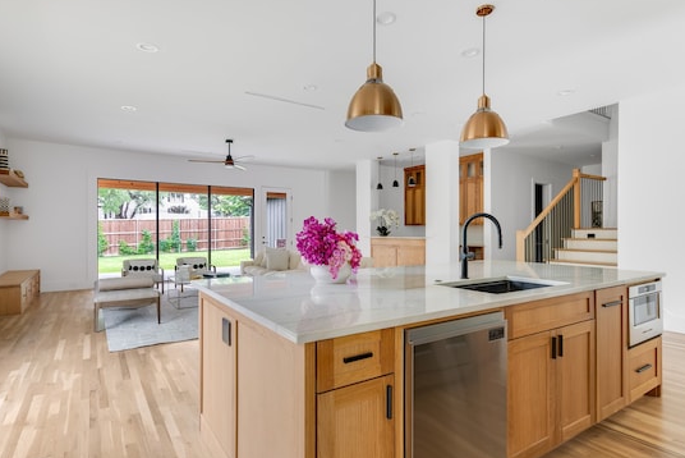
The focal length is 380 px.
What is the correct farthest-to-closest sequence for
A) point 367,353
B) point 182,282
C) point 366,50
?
point 182,282, point 366,50, point 367,353

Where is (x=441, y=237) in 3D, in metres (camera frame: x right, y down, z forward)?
(1.75, 0.15, 6.76)

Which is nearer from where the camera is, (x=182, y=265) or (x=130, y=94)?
(x=130, y=94)

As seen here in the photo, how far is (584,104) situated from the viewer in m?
4.71

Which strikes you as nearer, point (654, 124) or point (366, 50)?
point (366, 50)

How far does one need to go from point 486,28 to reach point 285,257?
4.61m

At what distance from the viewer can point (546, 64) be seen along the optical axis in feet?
11.6

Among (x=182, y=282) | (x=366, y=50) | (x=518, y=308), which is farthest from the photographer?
(x=182, y=282)

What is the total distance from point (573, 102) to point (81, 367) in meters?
5.87

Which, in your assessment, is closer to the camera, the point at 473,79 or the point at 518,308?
the point at 518,308

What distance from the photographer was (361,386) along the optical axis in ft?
4.13

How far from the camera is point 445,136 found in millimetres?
6338

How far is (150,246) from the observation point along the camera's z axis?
791 centimetres

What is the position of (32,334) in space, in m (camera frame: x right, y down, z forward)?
(-3.42, 1.16, 4.09)

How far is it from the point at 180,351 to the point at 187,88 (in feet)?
9.01

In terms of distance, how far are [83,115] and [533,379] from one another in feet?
19.5

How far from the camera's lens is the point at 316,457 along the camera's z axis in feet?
3.84

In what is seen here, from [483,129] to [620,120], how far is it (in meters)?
3.52

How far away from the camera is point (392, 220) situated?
7968 millimetres

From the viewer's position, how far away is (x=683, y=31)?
3019 millimetres

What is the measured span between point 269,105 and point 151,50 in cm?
166

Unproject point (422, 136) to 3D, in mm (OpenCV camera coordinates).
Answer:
(1315, -1529, 6318)

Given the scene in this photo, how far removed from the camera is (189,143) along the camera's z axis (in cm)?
679
